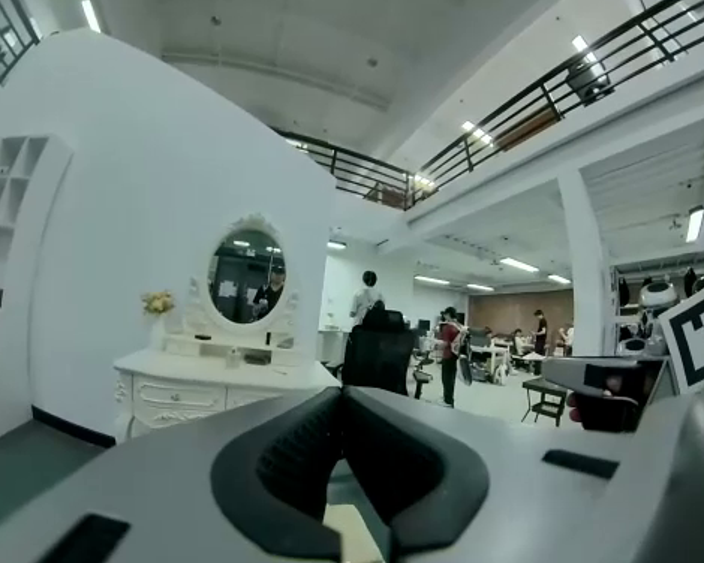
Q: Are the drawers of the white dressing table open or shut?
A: They're shut.
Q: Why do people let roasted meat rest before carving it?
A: Resting helps the meat hold on to its juices, so less runs out when it's cut.
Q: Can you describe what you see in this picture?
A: Beyond my black gripper fingers, I see a white dressing table with an oval mirror and a vase of flowers against a white wall, with people, desks and chairs in a large open workspace on the right.
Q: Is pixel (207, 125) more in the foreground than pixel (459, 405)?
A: yep
